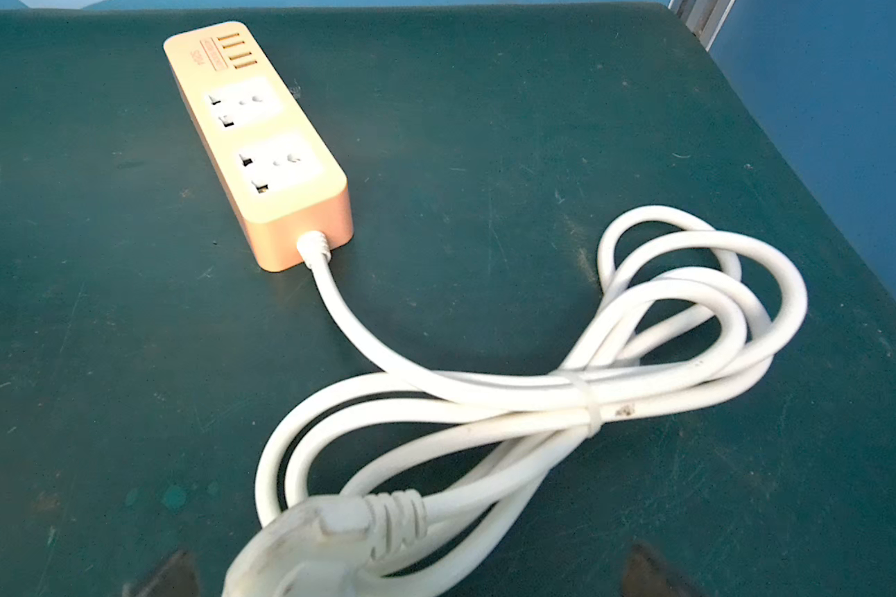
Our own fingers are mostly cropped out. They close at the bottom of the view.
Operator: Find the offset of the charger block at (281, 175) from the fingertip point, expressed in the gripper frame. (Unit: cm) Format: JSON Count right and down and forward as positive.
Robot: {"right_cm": -6, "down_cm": -5, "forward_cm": 16}
